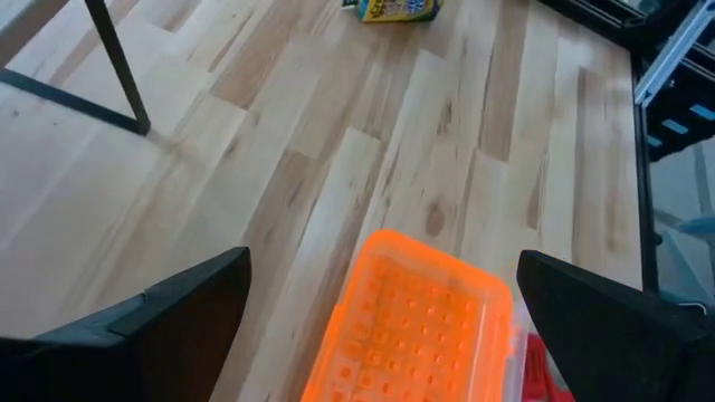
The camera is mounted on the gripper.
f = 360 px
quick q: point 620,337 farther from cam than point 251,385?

no

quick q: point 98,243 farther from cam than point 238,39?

no

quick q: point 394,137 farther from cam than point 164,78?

yes

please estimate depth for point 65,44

11.4 inches.

